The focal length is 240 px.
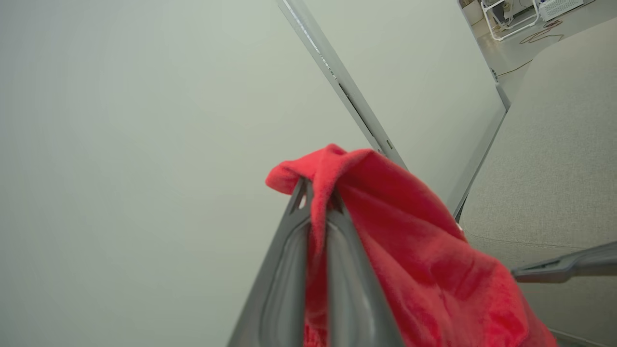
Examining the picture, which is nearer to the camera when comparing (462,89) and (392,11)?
(392,11)

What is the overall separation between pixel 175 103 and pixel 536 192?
722 mm

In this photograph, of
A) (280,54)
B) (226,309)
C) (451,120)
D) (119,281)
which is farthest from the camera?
(451,120)

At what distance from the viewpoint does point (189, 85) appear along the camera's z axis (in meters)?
0.466

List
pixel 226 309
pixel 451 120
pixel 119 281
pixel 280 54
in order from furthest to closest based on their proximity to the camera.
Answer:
1. pixel 451 120
2. pixel 280 54
3. pixel 226 309
4. pixel 119 281

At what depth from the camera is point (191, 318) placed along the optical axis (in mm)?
435

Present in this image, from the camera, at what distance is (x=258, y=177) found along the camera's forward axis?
1.747 ft

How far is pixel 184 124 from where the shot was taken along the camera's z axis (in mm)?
456

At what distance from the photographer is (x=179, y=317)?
424 mm

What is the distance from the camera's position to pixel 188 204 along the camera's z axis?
450 millimetres

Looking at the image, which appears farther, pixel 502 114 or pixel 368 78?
pixel 502 114

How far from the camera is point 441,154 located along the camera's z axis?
3.008 ft

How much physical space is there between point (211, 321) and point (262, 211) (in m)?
0.236

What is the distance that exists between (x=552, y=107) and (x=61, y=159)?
1.087 metres

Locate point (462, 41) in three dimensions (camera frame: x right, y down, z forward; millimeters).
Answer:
(755, -611, 1126)

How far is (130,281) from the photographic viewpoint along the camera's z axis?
0.389 metres

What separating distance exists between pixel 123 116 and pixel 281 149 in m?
0.314

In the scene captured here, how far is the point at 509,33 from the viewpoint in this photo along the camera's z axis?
2584 millimetres

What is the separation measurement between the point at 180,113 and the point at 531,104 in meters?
0.956

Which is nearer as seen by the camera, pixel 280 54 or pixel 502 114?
pixel 280 54

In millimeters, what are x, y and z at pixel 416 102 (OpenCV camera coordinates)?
(407, -236, 878)

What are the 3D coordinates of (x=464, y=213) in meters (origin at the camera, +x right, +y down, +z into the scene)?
(0.367, 0.115, 0.545)

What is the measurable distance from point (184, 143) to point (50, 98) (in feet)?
0.690
